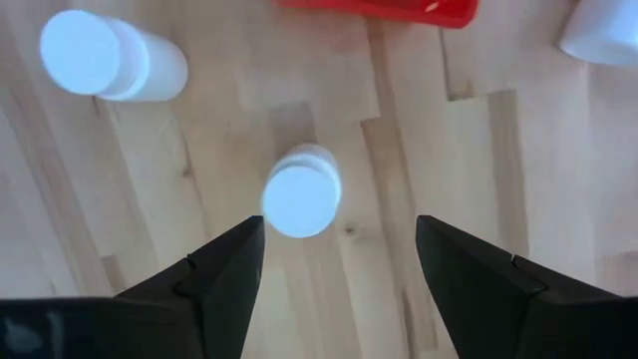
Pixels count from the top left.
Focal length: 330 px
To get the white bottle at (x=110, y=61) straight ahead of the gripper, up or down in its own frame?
up
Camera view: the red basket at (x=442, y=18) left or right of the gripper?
right
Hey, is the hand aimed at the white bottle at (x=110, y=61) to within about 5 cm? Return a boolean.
False
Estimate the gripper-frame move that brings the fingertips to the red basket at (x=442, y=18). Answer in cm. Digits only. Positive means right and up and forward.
(4.6, 7.2, 6.8)
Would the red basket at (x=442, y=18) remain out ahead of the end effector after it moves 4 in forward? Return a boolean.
False
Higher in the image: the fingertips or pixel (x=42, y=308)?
The fingertips
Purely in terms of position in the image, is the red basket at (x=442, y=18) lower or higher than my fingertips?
Higher
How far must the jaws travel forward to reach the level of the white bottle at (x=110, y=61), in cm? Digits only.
5.5
